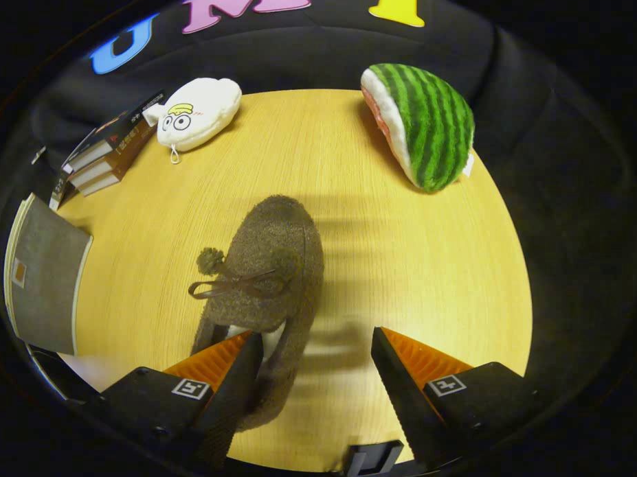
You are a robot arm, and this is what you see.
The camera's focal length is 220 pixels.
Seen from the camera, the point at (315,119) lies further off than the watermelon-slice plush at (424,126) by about 179 millimeters.
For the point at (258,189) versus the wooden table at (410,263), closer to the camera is the wooden table at (410,263).
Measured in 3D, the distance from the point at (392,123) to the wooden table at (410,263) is 181 millimeters.
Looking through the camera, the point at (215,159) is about 329 millimeters away.
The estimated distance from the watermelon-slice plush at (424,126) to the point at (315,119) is 248 millimeters.
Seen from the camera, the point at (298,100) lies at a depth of 429 millimeters.
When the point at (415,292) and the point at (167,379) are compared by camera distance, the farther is the point at (415,292).
